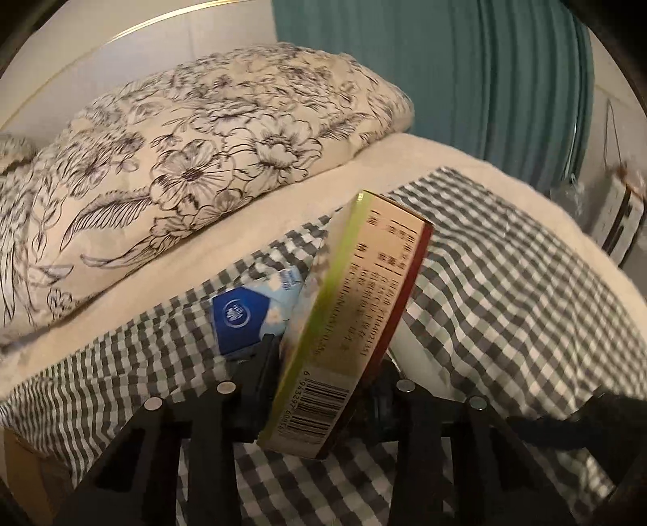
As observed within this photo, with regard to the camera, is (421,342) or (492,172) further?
(492,172)

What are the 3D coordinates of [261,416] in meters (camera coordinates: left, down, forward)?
(0.017, 0.045, 0.071)

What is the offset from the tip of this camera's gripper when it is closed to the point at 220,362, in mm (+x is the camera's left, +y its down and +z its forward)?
(67, 26, 33)

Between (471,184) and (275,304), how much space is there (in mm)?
286

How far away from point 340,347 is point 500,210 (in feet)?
0.90

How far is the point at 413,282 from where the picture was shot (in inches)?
3.07

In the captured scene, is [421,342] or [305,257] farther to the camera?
[305,257]

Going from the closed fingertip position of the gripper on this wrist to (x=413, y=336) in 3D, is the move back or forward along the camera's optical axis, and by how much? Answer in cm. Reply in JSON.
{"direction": "forward", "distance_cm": 3.1}

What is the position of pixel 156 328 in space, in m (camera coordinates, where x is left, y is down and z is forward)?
(0.144, 0.046, 0.193)

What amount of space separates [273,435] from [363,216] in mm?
88

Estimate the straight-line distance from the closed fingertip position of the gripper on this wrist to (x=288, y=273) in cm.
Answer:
7.2

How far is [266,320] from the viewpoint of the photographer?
16.2 cm

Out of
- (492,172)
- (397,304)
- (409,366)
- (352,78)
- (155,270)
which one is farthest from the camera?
(352,78)

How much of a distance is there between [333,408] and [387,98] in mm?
520

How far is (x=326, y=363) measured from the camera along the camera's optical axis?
0.261 ft

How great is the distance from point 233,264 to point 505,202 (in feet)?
1.07

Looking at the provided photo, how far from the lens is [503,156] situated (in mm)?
1390

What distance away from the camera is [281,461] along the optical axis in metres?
0.12

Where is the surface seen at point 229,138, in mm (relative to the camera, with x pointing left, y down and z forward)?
(102, -169, 257)

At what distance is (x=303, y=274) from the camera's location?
0.673 feet

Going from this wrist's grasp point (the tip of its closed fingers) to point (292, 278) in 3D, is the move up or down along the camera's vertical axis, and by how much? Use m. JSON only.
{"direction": "up", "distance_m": 0.034}

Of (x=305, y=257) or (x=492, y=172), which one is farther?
(x=492, y=172)

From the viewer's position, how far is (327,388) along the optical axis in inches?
3.18

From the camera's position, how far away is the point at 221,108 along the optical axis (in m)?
0.28

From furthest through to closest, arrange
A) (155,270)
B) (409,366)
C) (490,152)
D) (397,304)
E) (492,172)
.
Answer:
(490,152)
(492,172)
(155,270)
(409,366)
(397,304)

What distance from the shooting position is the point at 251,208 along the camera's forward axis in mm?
308

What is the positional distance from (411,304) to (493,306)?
0.07m
